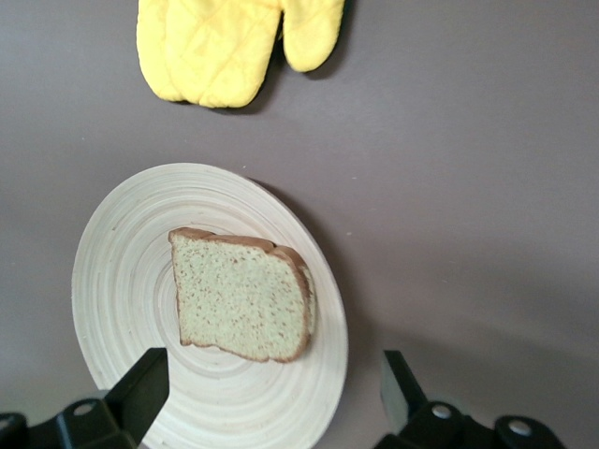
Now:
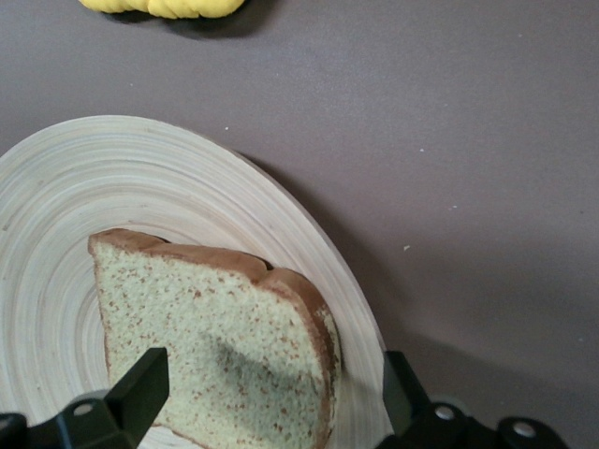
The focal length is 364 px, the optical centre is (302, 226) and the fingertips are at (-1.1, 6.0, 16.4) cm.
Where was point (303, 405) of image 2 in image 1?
[294, 318]
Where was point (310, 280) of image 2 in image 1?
[297, 252]
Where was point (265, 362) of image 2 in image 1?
[273, 296]
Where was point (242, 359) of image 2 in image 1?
[261, 296]
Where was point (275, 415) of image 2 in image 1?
[279, 327]
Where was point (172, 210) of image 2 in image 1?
[218, 215]
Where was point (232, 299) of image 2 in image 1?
[255, 262]
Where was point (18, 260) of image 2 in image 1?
[119, 249]
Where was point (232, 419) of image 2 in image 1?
[255, 334]
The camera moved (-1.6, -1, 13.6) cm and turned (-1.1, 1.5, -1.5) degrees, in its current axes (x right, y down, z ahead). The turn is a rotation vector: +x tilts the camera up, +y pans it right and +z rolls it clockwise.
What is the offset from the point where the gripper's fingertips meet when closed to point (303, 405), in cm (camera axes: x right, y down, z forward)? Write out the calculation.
Match in image 1: (294, 318)
Lens distortion: small
Without the rotation = (294, 318) rotated by (1.1, -1.5, 1.5) degrees = (282, 310)
Disparity in y = 310 − 405 = -95 px
Pixels from centre = 310 − 226 = 84 px
Depth = (focal length × move down − pixels from centre × move ahead) ÷ disparity = (364 × (-1) − 84 × 13.6) ÷ (-95) = (-364 − 1142.4) ÷ (-95) = -1506.4 ÷ (-95) = 15.9 cm
Right of the camera = (x − centre x) × depth ÷ focal length = (303 − 302) × 15.9 ÷ 364 = 0.0 cm
Down from the camera = (y − centre y) × depth ÷ focal length = (405 − 226) × 15.9 ÷ 364 = 7.8 cm
From the fingertips = (right, down, depth) − fingertips = (0.0, 7.8, 15.9) − (-1.1, 6.0, 16.4) = (1.1, 1.8, -0.5) cm
Between the fingers? no
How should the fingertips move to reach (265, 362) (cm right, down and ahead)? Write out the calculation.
Match in image 1: (273, 296)
Lens distortion: small
Without the rotation = (273, 296) rotated by (1.1, -1.5, 1.5) degrees = (262, 288)
Disparity in y = 288 − 362 = -74 px
Pixels from centre = 288 − 226 = 62 px
Depth = (focal length × move down − pixels from centre × move ahead) ÷ disparity = (364 × (-1) − 62 × 13.6) ÷ (-74) = (-364 − 843.2) ÷ (-74) = -1207.2 ÷ (-74) = 16.3 cm
Right of the camera = (x − centre x) × depth ÷ focal length = (265 − 302) × 16.3 ÷ 364 = -1.7 cm
Down from the camera = (y − centre y) × depth ÷ focal length = (362 − 226) × 16.3 ÷ 364 = 6.1 cm
From the fingertips = (right, down, depth) − fingertips = (-1.7, 6.1, 16.3) − (-1.1, 6.0, 16.4) = (-0.6, 0.1, -0.1) cm
Between the fingers? yes
